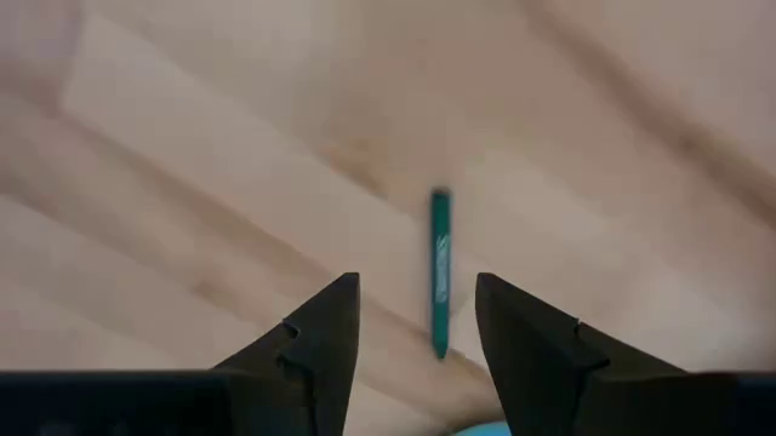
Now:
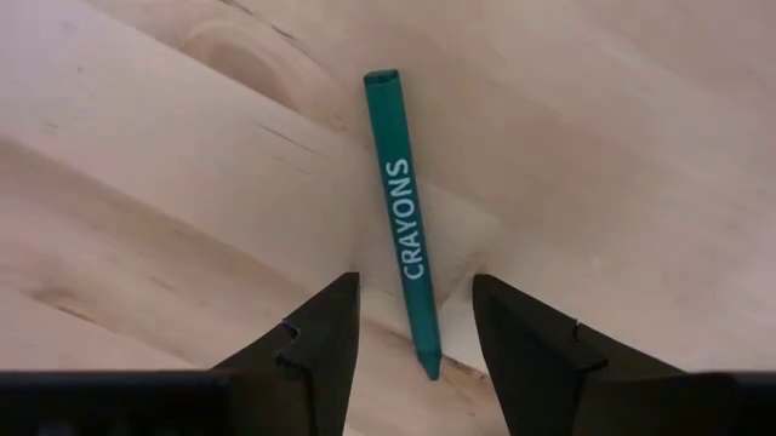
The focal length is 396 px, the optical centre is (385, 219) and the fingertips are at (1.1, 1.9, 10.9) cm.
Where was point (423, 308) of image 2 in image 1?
[442, 319]
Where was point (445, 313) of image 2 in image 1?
[456, 323]
